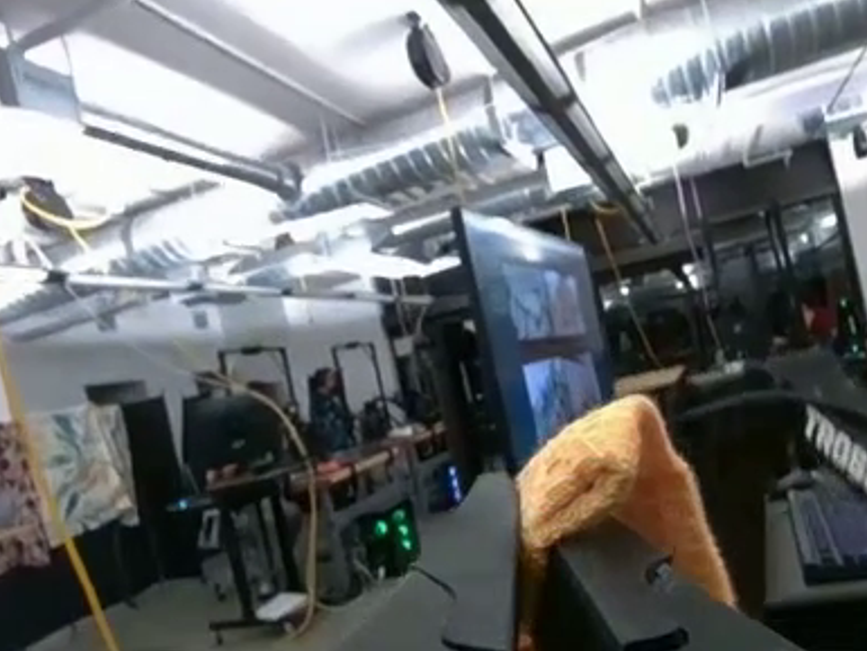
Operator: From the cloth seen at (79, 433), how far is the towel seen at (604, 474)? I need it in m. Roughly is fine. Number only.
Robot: 6.5
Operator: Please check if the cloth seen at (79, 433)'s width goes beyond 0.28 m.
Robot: yes
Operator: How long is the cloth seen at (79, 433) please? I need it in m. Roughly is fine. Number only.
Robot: 1.0
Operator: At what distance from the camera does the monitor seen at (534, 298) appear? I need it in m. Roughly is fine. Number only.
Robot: 1.3
